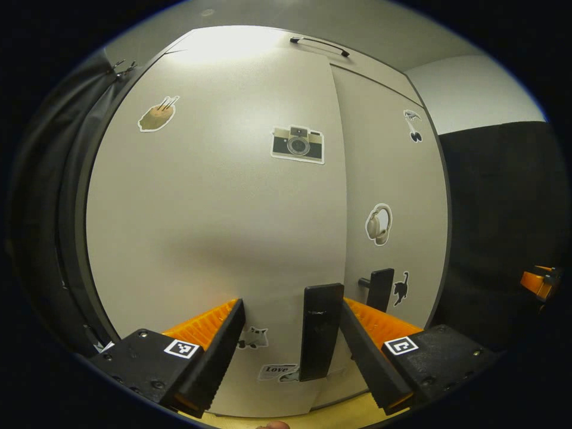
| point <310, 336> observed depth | 12 cm |
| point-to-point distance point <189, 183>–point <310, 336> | 16 cm |
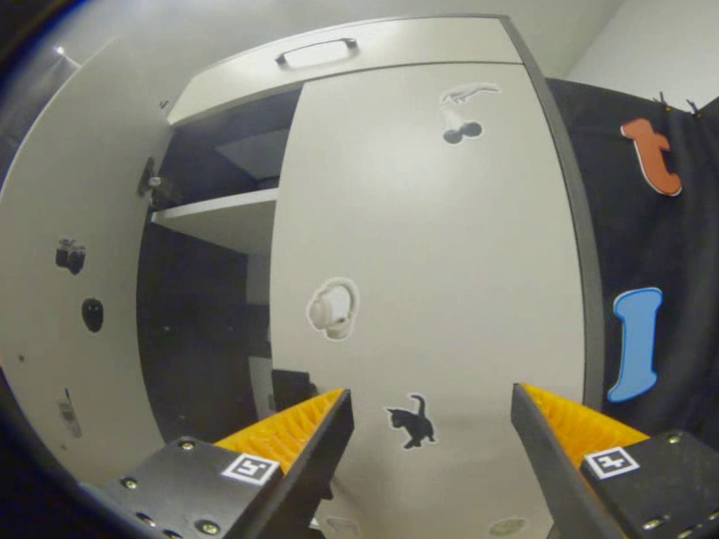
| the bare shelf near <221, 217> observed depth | 38 cm |
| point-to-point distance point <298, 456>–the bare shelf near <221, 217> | 37 cm |
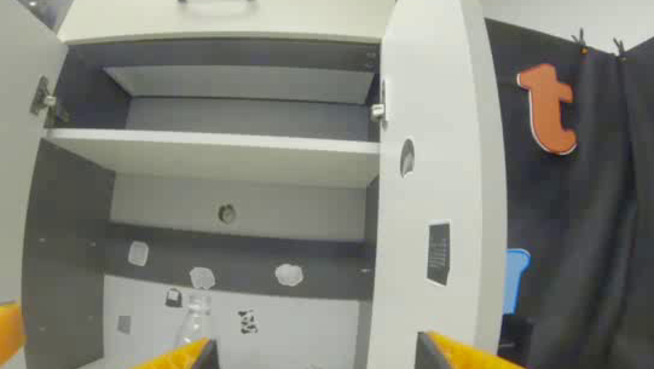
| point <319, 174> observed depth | 58 cm |
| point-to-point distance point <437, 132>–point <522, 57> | 86 cm |
